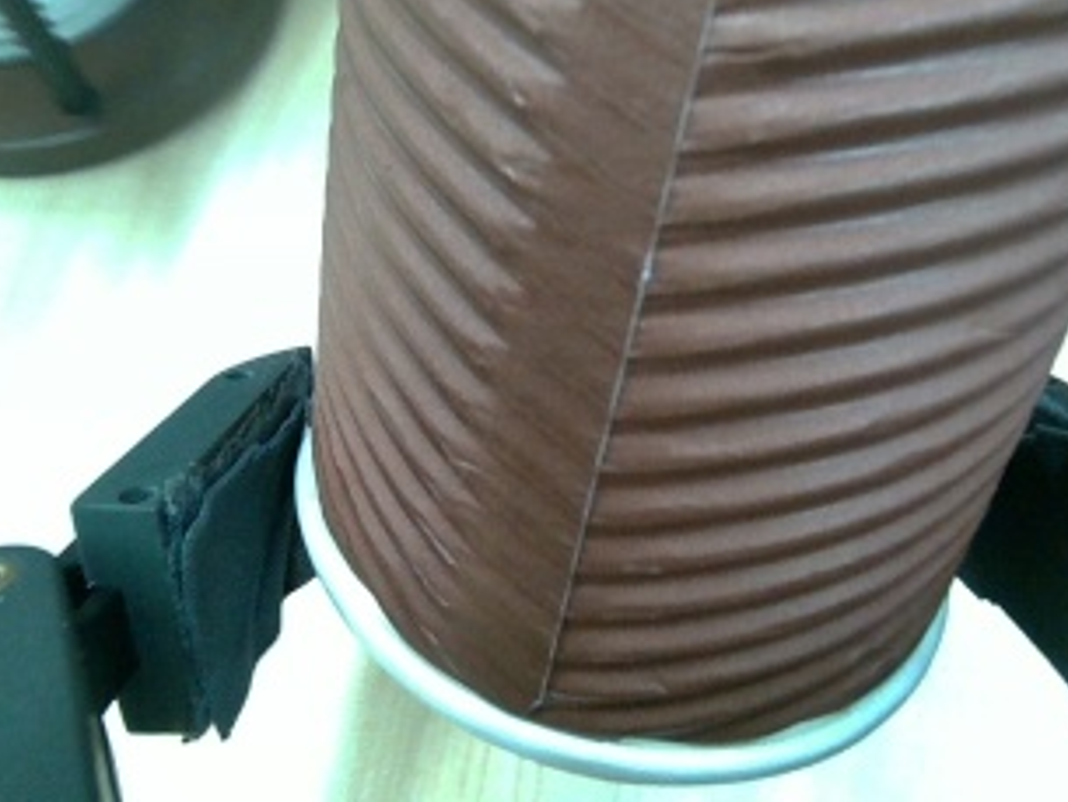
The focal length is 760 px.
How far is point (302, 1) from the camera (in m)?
0.186
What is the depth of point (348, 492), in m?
0.071
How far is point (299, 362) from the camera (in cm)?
9.2
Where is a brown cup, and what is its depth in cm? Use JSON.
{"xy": [730, 190], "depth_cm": 4.6}
